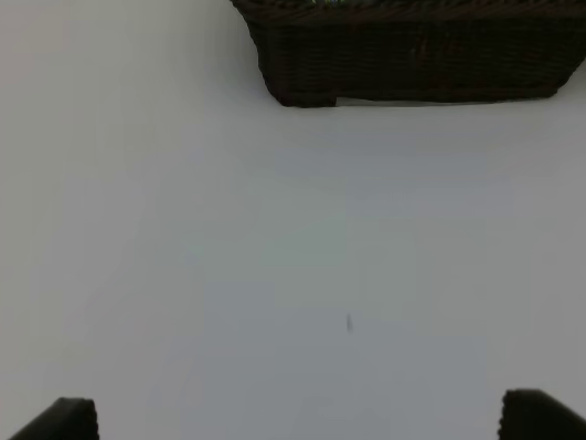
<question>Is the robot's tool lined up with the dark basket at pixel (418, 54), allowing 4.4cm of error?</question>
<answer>no</answer>
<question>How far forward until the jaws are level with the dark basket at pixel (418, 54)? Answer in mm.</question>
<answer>roughly 402mm</answer>
